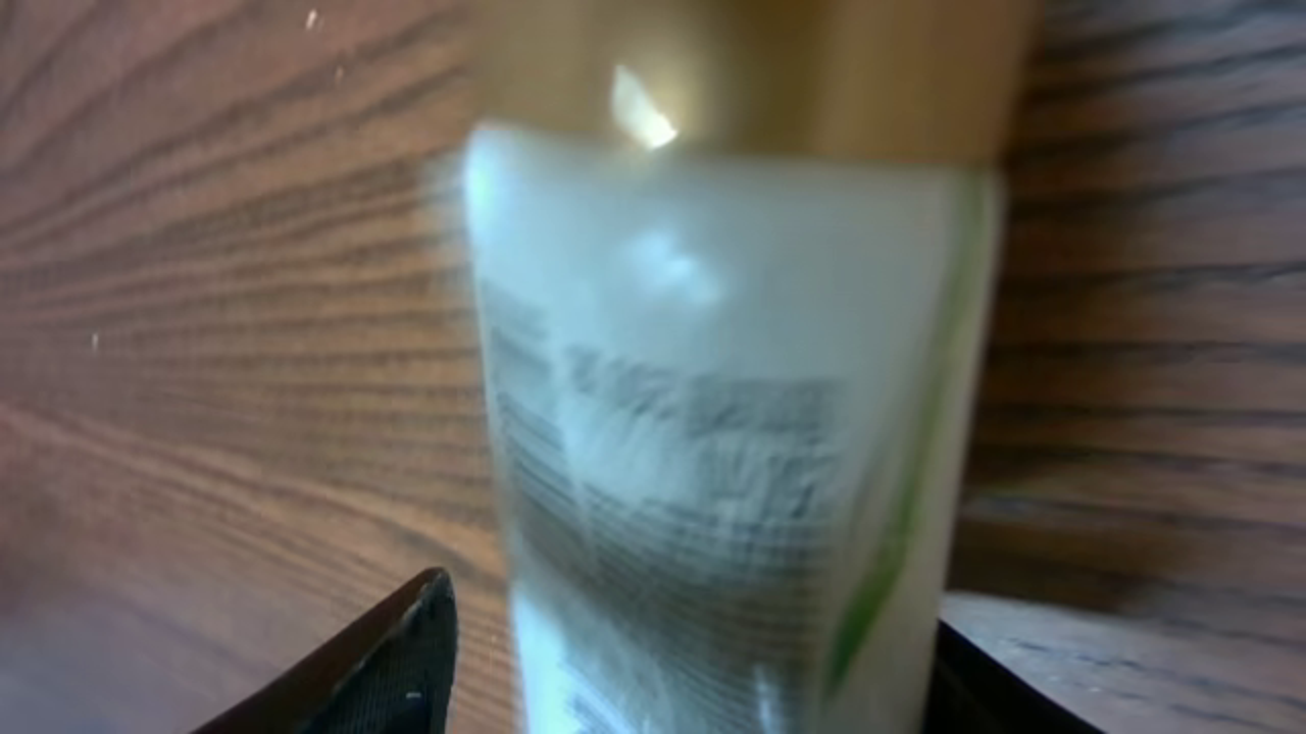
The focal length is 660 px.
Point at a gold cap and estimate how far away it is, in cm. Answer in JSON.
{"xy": [872, 80], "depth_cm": 7.4}
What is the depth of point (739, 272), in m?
0.076
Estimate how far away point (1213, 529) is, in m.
0.080
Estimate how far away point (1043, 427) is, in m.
0.085
